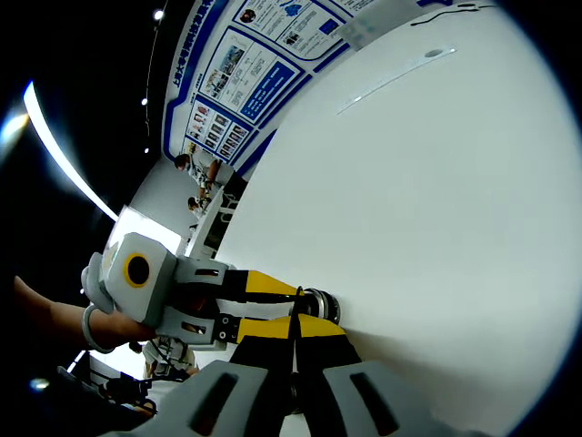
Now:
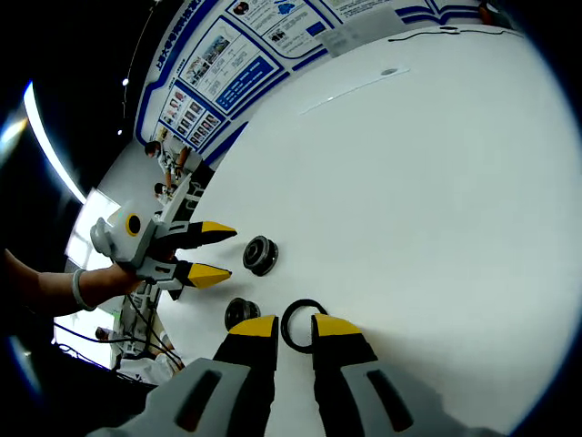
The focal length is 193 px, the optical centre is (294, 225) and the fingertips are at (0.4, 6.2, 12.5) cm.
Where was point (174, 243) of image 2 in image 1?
[206, 292]
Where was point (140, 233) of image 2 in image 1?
[150, 281]
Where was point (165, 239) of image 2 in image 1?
[193, 286]
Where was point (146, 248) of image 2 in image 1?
[163, 299]
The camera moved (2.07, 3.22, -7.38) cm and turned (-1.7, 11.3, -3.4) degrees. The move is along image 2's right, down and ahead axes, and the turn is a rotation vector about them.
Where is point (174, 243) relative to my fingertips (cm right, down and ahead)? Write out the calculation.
Match in image 1: (206, 292)
Lens distortion: too large to triangulate
Depth by eye ≈ 23.1 cm
Right of the camera ≈ -16.8 cm
Down from the camera ≈ 2.6 cm
From the fingertips = (right, down, depth) − fingertips = (-16.8, 2.6, 23.1) − (0.4, 6.2, 12.5) = (-17.2, -3.6, 10.6) cm
If I closed now, would that point be between the fingertips? no
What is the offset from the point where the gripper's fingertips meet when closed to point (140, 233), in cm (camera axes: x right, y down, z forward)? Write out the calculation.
Match in image 1: (150, 281)
Lens distortion: large, but it mostly cancels out here
Without the rotation = (150, 281) rotated by (1.7, -11.3, 3.4) degrees = (77, 274)
Parallax in x = 77 − 140 = -63 px
Pixels from centre = 77 − 294 = -217 px
Depth = (focal length × move right − pixels from centre × move ahead) ÷ parallax = (193 × 2.07 − (-217) × (-7.38)) ÷ (-63) = (399.51 − 1601.46) ÷ (-63) = -1201.95 ÷ (-63) = 19.1 cm
Right of the camera ≈ -19.9 cm
Down from the camera ≈ 1.1 cm
From the fingertips = (right, down, depth) − fingertips = (-19.9, 1.1, 19.1) − (0.4, 6.2, 12.5) = (-20.3, -5.1, 6.6) cm
If I closed now, would that point be between the fingertips? no
